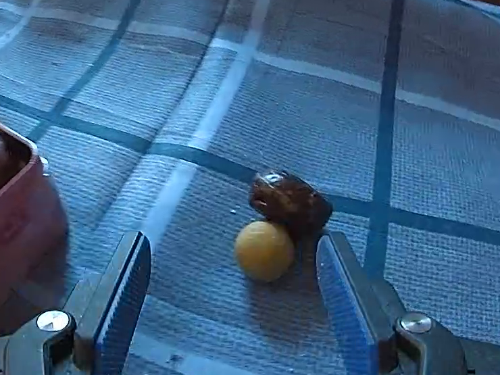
The small smooth yellow ball-shaped fruit is roughly 0.025 meters across.
The distance between the camera and the small smooth yellow ball-shaped fruit comes out to 0.168 meters.
Between the round table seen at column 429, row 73 and the wrinkled dark date, the object deeper in the scene is the round table.
